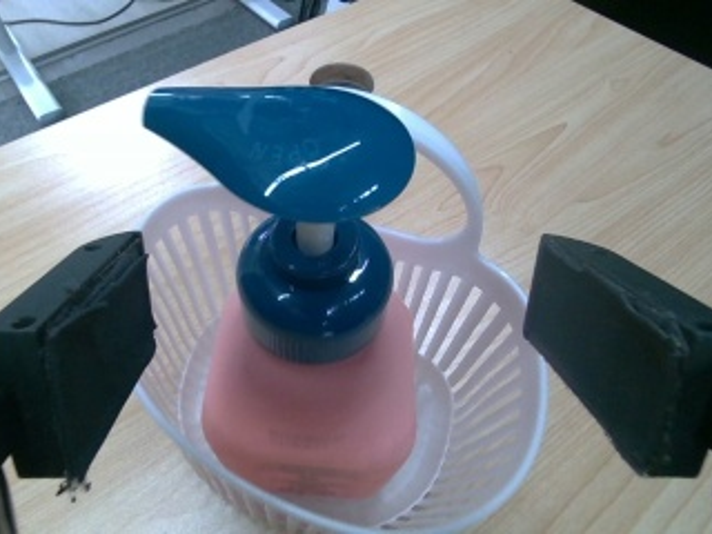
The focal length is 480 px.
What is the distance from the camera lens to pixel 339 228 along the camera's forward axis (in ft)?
0.346

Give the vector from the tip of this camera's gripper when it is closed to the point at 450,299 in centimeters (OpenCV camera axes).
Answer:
(3.6, 1.0, 7.1)

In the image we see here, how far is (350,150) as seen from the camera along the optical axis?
77 mm

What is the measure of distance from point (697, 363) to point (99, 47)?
1.732 meters

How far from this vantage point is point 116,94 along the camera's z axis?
4.289ft

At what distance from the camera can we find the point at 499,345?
6.79 inches

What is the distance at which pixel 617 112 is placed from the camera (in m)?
0.371

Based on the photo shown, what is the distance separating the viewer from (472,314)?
0.181 m

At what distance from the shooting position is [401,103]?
1.182 ft

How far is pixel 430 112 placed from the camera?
35.6cm

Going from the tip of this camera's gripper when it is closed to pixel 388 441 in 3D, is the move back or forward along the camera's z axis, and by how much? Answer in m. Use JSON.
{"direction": "forward", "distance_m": 0.026}

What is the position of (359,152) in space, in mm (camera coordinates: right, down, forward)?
(0, -18, 76)

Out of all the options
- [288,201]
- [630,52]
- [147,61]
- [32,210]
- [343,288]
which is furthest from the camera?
[147,61]

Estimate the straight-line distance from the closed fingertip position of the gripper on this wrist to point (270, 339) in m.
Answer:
0.025

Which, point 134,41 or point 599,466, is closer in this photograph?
point 599,466

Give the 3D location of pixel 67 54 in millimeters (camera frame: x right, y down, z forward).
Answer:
(-878, -650, 1387)

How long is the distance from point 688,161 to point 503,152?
0.124m

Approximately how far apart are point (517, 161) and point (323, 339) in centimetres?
26.6

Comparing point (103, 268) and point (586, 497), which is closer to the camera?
point (103, 268)

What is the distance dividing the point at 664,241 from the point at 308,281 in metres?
0.278

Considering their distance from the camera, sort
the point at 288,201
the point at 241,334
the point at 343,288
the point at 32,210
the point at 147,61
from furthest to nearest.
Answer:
1. the point at 147,61
2. the point at 32,210
3. the point at 241,334
4. the point at 343,288
5. the point at 288,201

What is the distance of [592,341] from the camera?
88mm

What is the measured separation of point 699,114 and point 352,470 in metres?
0.386

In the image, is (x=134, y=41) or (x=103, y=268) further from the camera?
(x=134, y=41)

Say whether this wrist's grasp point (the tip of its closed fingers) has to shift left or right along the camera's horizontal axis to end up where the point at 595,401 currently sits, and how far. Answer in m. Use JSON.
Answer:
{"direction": "right", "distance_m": 0.043}

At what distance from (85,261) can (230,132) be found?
0.035m

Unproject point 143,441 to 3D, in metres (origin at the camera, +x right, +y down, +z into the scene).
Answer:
(-0.096, 0.079, 0.209)
